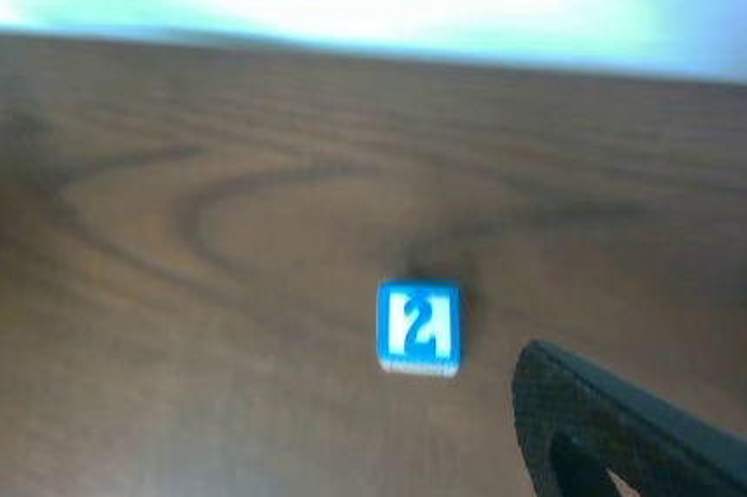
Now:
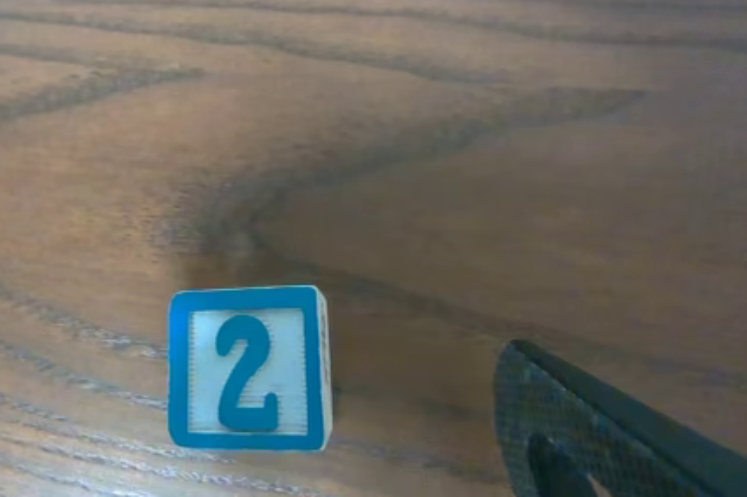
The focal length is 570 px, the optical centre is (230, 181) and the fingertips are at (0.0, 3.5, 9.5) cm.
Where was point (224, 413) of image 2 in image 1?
[407, 344]
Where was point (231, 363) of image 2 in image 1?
[411, 320]
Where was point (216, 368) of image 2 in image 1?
[403, 322]
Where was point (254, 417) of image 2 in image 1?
[423, 347]
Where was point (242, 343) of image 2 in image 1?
[417, 311]
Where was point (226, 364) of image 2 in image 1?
[409, 320]
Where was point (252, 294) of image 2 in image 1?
[425, 286]
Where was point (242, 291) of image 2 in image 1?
[418, 285]
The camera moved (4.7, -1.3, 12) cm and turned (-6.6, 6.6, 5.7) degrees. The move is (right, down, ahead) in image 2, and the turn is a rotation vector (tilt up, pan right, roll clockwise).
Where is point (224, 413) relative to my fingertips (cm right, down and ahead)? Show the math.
In image 1: (407, 344)
Lens distortion: small
Without the rotation = (407, 344) rotated by (6.6, -6.6, -5.7) degrees = (345, 257)
Disparity in y = 257 − 413 = -156 px
Pixels from centre = 257 − 181 = 76 px
Depth = (focal length × move down − pixels from centre × move ahead) ÷ disparity = (570 × (-1.3) − 76 × 12) ÷ (-156) = (-741 − 912) ÷ (-156) = -1653 ÷ (-156) = 10.6 cm
Right of the camera = (x − centre x) × depth ÷ focal length = (224 − 230) × 10.6 ÷ 570 = -0.1 cm
Down from the camera = (y − centre y) × depth ÷ focal length = (413 − 181) × 10.6 ÷ 570 = 4.3 cm
Offset = (right, down, depth) − fingertips = (-0.1, 4.3, 10.6) − (0.0, 3.5, 9.5) = (-0.1, 0.8, 1.1) cm
Between the fingers? maybe
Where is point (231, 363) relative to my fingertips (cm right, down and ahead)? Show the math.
In image 1: (411, 320)
Lens distortion: small
Without the rotation = (411, 320) rotated by (6.6, -6.6, -5.7) degrees = (347, 235)
Disparity in y = 235 − 363 = -128 px
Pixels from centre = 235 − 181 = 54 px
Depth = (focal length × move down − pixels from centre × move ahead) ÷ disparity = (570 × (-1.3) − 54 × 12) ÷ (-128) = (-741 − 648) ÷ (-128) = -1389 ÷ (-128) = 10.9 cm
Right of the camera = (x − centre x) × depth ÷ focal length = (231 − 230) × 10.9 ÷ 570 = 0.0 cm
Down from the camera = (y − centre y) × depth ÷ focal length = (363 − 181) × 10.9 ÷ 570 = 3.5 cm
Offset = (right, down, depth) − fingertips = (0.0, 3.5, 10.9) − (0.0, 3.5, 9.5) = (0.0, 0.0, 1.4) cm
Between the fingers? maybe
